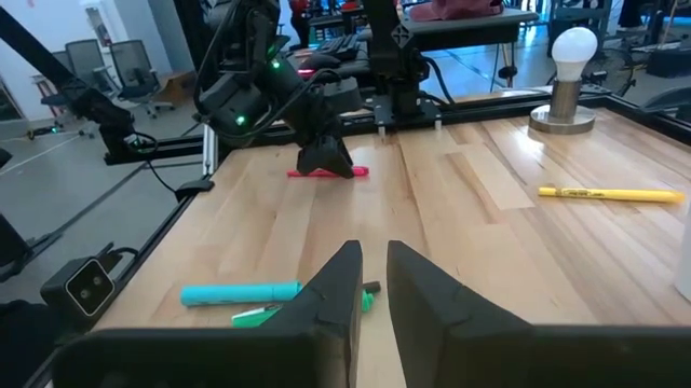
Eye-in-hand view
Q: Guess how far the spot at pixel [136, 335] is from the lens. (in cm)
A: Estimated at 3.5 cm.
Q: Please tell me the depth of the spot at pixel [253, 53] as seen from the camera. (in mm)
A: I'd say 389 mm.
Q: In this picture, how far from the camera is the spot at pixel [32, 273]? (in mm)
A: The depth is 1879 mm.
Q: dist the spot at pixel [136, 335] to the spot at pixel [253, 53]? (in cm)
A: Around 40.2 cm, point to point.
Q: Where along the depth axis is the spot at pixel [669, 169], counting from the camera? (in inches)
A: I'd estimate 17.0 in.
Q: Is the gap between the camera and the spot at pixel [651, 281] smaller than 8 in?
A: No
